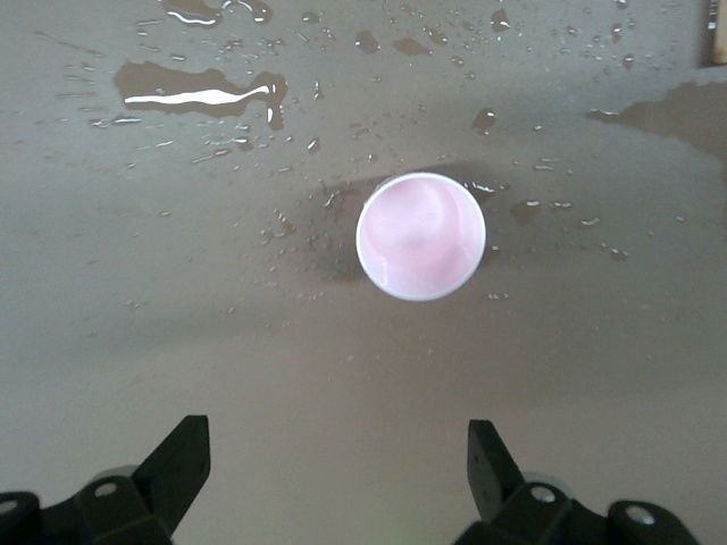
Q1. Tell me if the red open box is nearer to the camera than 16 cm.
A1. no red open box in view

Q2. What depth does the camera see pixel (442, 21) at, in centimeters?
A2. 29.3 cm

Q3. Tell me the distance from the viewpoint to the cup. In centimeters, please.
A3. 32.1 cm

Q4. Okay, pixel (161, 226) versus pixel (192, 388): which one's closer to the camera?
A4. pixel (161, 226)

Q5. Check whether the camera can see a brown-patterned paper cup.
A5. no

